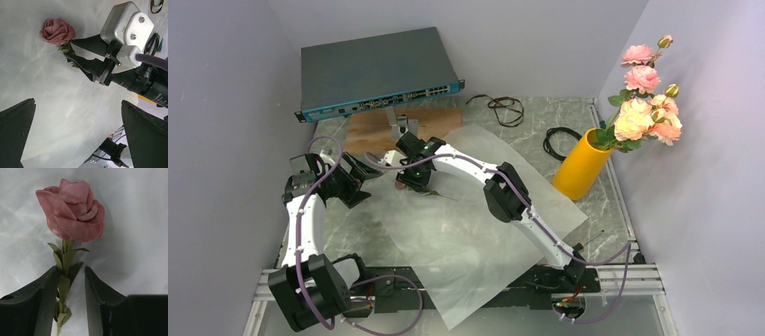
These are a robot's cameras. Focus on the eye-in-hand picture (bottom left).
(1) I need the width of the dark mauve rose located at <72, 210>. Measure in centimeters.
Solution: 3.9
